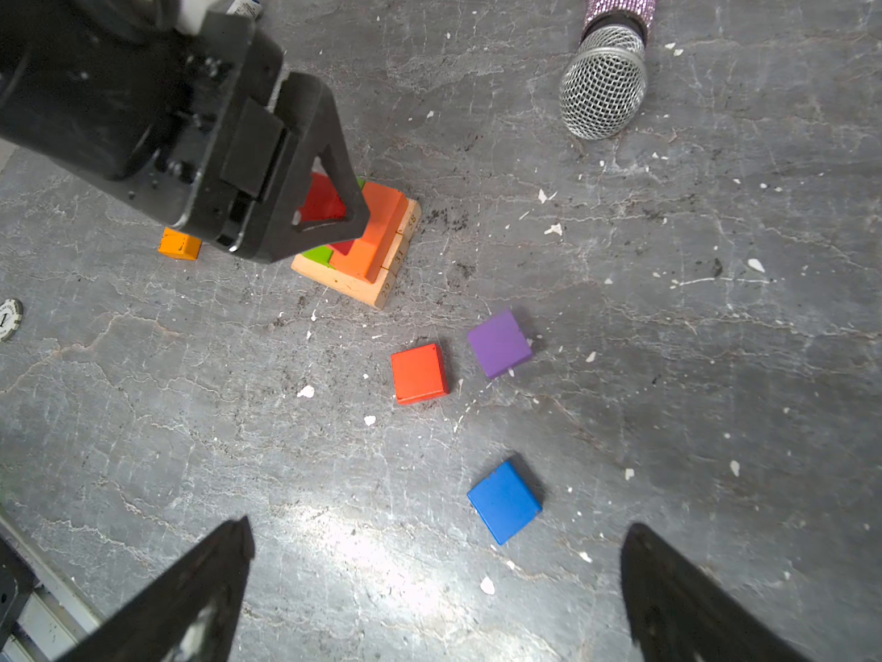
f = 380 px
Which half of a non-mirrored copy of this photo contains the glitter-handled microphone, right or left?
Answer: Right
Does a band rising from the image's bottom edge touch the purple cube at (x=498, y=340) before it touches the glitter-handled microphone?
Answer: Yes
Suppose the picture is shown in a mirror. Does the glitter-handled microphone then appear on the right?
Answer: No
